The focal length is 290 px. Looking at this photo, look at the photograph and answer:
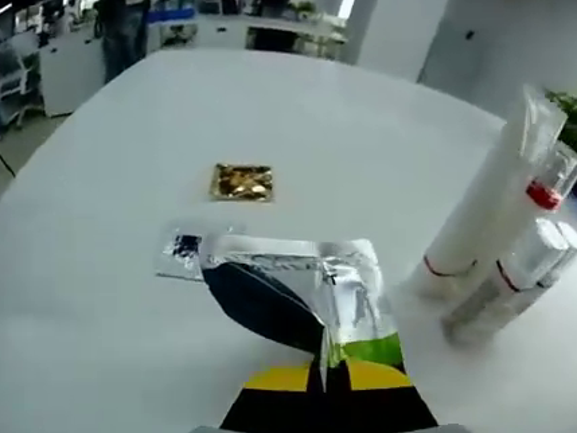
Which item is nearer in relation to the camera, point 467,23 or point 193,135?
point 193,135

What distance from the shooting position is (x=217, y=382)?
15.2 centimetres

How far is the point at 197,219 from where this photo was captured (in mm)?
251

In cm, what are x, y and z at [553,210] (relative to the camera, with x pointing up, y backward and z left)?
(1.0, -14.9, -20.2)

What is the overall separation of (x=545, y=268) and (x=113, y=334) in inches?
11.55

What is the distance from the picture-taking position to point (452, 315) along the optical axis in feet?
0.616

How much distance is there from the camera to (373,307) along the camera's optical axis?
11.7 cm

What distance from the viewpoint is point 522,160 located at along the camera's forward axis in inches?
5.06

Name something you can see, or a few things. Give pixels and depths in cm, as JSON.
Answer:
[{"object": "white table", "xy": [104, 312], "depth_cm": 16.9}, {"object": "silver sachet", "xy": [305, 299], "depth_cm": 11.3}]

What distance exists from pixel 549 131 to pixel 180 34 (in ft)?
16.094

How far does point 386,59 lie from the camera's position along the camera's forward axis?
232.2cm

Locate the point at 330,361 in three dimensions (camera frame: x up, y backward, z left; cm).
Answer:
(-5.4, -9.6, -1.5)

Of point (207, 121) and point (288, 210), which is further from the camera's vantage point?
point (207, 121)

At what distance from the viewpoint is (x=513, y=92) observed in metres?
1.825

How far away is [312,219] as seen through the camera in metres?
0.273

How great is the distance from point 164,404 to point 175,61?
83.0cm

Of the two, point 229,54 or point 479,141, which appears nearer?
point 479,141

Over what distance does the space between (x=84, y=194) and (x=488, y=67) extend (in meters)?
3.159
